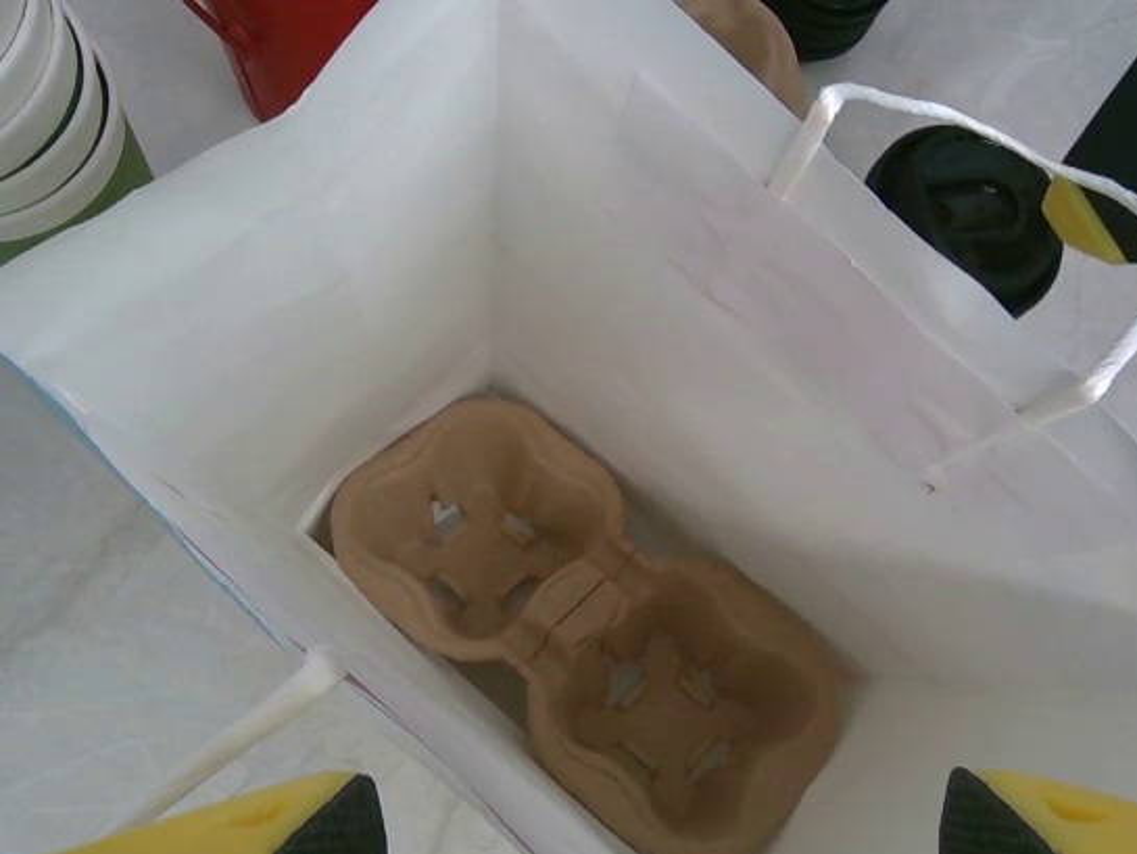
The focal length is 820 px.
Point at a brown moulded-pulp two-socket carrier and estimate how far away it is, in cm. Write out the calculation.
Location: (683, 698)
Edge pixels: (369, 460), (798, 797)
Apparent size = √((798 − 369)² + (797 − 460)²) = 546 px
Actual size ≈ 21.2 cm
Depth = focal length × actual size ÷ apparent size = 820 × 21.2 ÷ 546 = 31.8 cm
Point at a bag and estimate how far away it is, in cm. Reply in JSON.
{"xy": [512, 199], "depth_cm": 21.5}
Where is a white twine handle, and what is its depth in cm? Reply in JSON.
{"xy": [781, 182], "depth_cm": 15.2}
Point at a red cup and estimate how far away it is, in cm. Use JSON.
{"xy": [280, 42], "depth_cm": 32.8}
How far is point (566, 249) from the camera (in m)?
0.222
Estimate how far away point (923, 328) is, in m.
0.157
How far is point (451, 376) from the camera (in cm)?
32.6
